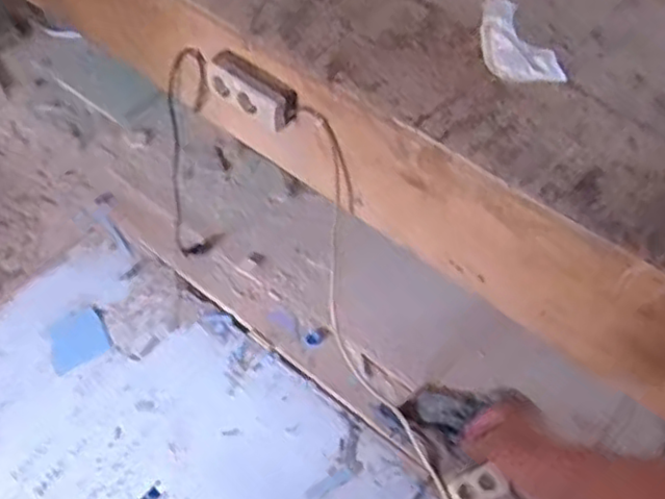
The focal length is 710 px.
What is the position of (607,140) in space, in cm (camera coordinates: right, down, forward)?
(32.5, -13.0, 87.5)

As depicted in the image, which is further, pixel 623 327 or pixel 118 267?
pixel 118 267

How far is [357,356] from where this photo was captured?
1519mm

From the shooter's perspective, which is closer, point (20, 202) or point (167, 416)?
point (167, 416)

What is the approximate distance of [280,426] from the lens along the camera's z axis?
1449 mm

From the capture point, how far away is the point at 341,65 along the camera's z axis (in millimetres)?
919

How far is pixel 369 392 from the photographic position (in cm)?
148.8

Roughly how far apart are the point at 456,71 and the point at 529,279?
28.4 cm

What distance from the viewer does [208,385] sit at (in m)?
1.498

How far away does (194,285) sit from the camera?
1.617m

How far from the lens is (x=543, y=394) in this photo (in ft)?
4.971

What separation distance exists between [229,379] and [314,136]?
26.89 inches

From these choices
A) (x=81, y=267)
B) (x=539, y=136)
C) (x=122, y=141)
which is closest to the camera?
(x=539, y=136)

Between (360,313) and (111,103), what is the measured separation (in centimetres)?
87.7

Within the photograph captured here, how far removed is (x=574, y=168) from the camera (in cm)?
84.2

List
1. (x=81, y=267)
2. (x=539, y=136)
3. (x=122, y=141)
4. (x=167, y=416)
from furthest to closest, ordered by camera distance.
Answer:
(x=122, y=141), (x=81, y=267), (x=167, y=416), (x=539, y=136)

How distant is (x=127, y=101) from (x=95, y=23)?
2.126 ft

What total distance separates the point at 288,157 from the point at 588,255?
459 millimetres

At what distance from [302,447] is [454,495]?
0.304m

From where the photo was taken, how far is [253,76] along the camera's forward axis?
100.2 cm

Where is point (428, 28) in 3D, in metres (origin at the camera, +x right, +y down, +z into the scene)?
(0.129, -0.300, 0.980)

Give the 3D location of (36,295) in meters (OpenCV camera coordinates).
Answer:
(-0.679, 0.105, 1.589)
